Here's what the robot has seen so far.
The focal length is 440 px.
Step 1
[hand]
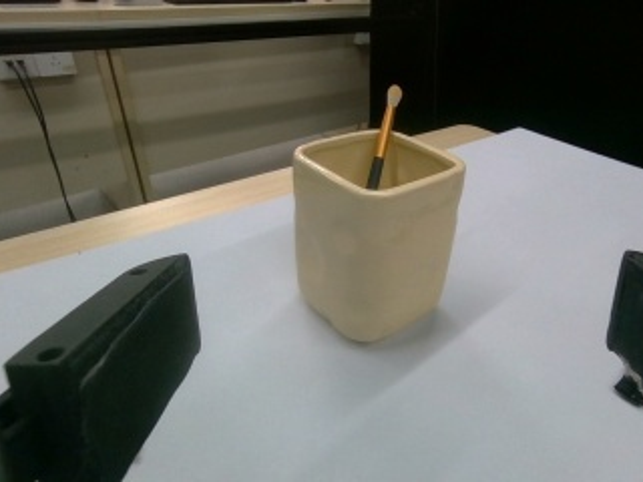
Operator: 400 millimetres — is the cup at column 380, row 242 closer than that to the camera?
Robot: yes
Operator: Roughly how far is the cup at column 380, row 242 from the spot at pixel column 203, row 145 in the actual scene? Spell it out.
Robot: one thousand four hundred twelve millimetres
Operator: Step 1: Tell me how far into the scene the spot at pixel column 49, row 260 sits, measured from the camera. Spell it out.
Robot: three hundred fifty millimetres
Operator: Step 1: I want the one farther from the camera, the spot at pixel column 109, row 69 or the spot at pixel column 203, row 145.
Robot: the spot at pixel column 203, row 145
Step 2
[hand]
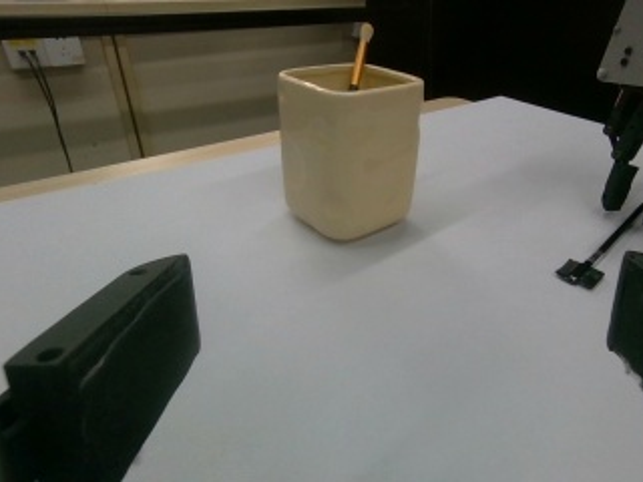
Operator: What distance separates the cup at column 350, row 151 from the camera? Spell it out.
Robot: two hundred seventy-three millimetres
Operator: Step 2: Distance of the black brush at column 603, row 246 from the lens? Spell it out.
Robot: three hundred six millimetres
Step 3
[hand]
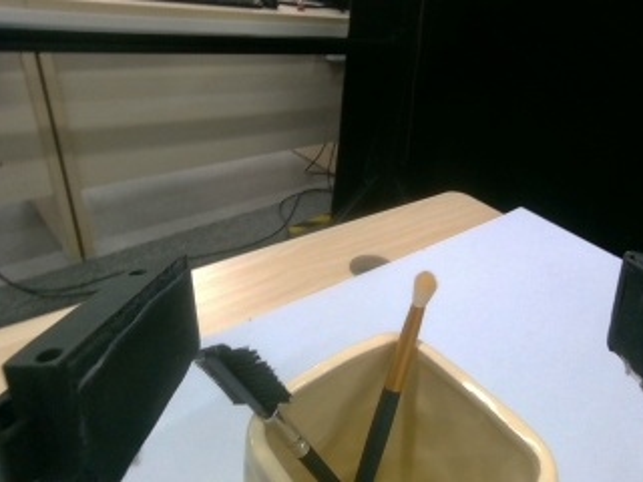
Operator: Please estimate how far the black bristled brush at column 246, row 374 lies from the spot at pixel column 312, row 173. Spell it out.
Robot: one thousand nine hundred fifty-four millimetres
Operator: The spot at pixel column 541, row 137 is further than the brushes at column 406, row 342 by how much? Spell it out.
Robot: eight hundred ninety-three millimetres
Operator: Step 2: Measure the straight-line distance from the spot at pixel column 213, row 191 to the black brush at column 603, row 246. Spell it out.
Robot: three hundred nineteen millimetres
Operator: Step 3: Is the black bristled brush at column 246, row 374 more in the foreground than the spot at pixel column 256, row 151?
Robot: yes
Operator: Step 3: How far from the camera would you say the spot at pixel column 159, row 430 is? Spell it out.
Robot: two hundred forty-eight millimetres
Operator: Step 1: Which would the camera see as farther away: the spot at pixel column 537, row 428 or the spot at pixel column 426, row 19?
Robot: the spot at pixel column 426, row 19
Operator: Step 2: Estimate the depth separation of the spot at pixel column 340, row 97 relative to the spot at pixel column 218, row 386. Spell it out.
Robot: forty-six millimetres
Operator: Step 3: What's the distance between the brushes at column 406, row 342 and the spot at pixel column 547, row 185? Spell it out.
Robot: one thousand eighty-three millimetres
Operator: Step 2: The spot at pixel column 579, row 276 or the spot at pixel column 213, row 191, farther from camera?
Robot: the spot at pixel column 213, row 191
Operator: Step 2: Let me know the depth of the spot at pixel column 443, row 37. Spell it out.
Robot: one thousand four hundred two millimetres
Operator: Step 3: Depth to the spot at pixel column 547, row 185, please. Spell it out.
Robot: one thousand eighty millimetres
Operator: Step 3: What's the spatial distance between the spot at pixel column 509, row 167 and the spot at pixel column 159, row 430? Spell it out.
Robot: one thousand one hundred forty millimetres
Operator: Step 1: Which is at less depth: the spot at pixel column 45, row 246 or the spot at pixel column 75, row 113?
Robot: the spot at pixel column 45, row 246
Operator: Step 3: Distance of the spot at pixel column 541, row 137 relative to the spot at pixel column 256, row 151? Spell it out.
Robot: nine hundred sixty millimetres
